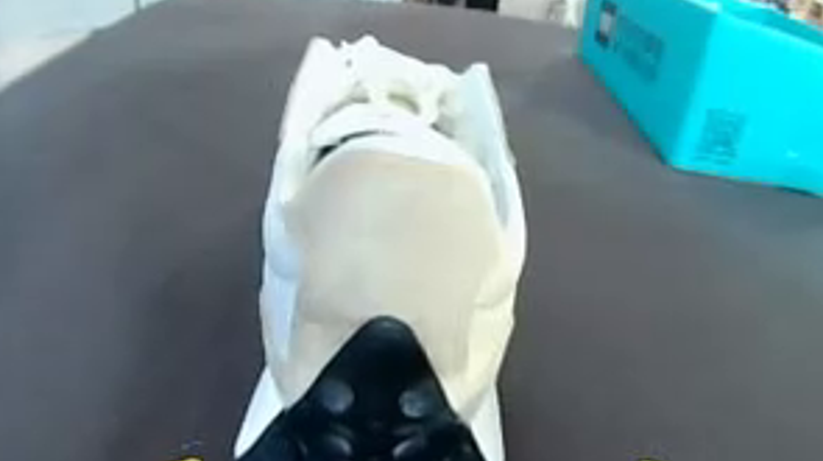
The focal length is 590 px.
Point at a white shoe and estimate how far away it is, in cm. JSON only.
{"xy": [391, 213], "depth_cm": 13.9}
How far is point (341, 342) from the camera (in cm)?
14.6
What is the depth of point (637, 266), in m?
0.33
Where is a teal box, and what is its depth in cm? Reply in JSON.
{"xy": [737, 90], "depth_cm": 42.2}
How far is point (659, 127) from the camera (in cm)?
49.0
